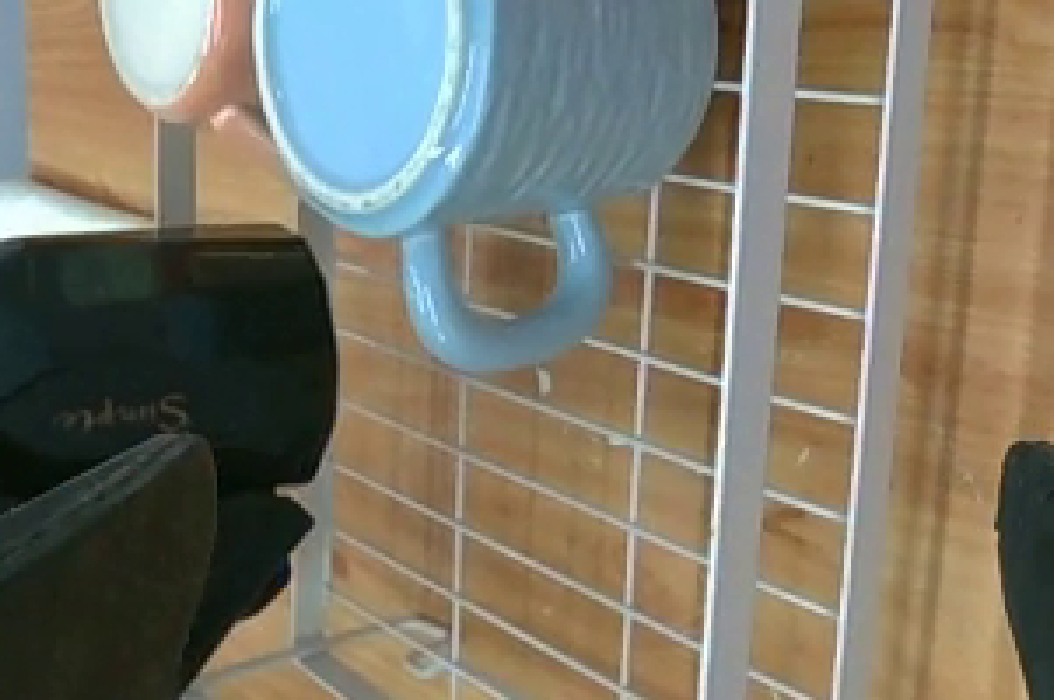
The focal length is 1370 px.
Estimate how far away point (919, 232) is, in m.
0.377
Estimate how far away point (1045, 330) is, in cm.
35.3
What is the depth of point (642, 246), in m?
0.450
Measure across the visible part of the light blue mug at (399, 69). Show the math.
Physical size ≈ 11.5 cm
Opposite edges: (257, 8), (655, 181)
Size in the image = √((655 - 257)² + (181 - 8)²) = 434 px
